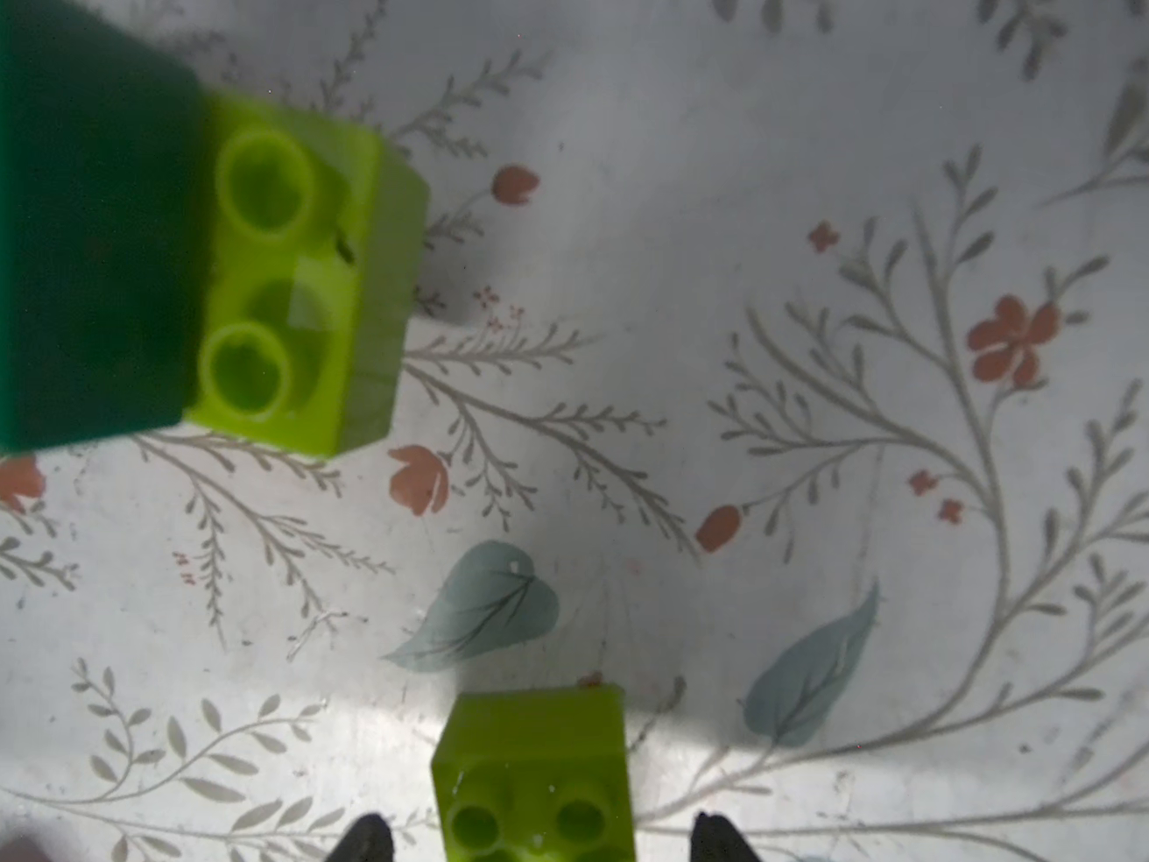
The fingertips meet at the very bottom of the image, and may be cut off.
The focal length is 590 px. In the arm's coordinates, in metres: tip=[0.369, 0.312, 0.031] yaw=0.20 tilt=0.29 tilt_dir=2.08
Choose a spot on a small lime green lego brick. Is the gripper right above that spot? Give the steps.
Small lime green lego brick: pixel (533, 799)
Where the gripper would land: (552, 850)
Gap right in the image ~ -0.003 m
Gap up in the image ~ 0.011 m
Image right, in the arm's axes = (cos(yaw), sin(yaw)) = (cos(0.20), sin(0.20)) = (0.980, 0.199)
Image up, in the arm's axes = (-sin(yaw), cos(yaw)) = (-0.199, 0.980)
Move = gap right * image right + gap up * image up = -0.003 * (0.980, 0.199) + 0.011 * (-0.199, 0.980) = (-0.005, 0.010) m
Target = tip + move = (0.369, 0.312) + (-0.005, 0.010) = (0.364, 0.322) m
Distance to move = sqrt((-0.005)**2 + 0.010**2) = 0.011 m
Lined up (within 0.02 m)? 0.011 < 0.02, so yes
